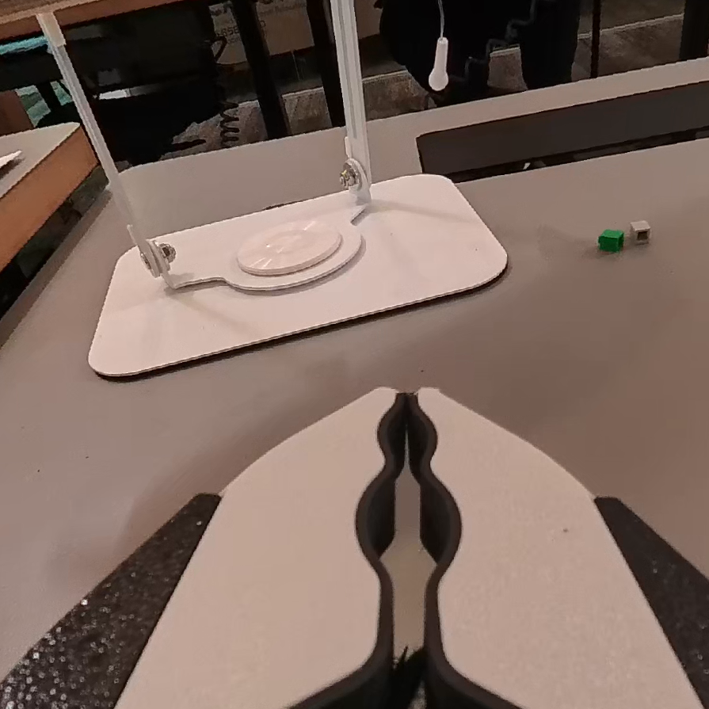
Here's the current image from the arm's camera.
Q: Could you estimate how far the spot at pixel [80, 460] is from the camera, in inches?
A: 11.1
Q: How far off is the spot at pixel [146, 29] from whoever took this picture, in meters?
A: 1.632
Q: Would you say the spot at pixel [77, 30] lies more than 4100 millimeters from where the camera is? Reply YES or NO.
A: NO.
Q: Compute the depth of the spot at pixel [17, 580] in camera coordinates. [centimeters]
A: 23.1
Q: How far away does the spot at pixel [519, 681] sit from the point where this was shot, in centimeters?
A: 6.3
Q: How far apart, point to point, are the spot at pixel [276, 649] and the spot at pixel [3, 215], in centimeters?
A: 45.5
